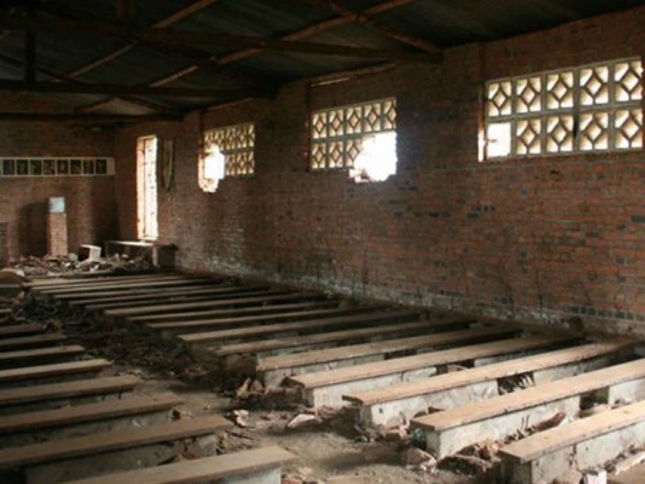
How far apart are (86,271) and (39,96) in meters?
4.71

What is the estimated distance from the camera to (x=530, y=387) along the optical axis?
4.95 m

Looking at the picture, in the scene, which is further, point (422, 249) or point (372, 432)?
point (422, 249)

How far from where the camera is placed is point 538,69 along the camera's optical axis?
276 inches

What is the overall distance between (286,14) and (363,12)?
100 cm

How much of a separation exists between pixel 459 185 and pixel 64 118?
25.5 ft

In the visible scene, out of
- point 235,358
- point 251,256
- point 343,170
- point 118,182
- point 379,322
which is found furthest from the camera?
point 118,182

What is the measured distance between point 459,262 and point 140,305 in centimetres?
370

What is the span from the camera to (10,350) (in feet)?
21.4

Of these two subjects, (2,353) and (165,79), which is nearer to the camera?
(2,353)

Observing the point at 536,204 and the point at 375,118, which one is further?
the point at 375,118

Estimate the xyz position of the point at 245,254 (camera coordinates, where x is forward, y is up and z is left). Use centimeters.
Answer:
(1182, -18, 115)

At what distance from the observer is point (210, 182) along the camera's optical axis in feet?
43.4

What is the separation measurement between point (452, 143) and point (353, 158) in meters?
1.75

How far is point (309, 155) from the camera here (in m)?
10.2

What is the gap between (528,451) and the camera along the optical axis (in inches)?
142

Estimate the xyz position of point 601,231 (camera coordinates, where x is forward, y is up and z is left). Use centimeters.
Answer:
(652, 9, -232)

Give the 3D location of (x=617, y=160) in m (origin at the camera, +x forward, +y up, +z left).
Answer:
(6.37, 0.66, -2.39)

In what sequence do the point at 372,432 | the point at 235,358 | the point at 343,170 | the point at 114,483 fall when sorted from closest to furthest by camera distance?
the point at 114,483, the point at 372,432, the point at 235,358, the point at 343,170

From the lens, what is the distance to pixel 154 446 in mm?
3970

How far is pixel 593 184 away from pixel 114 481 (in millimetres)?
4764

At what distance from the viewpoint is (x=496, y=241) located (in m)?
7.47

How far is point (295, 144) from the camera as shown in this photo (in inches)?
413
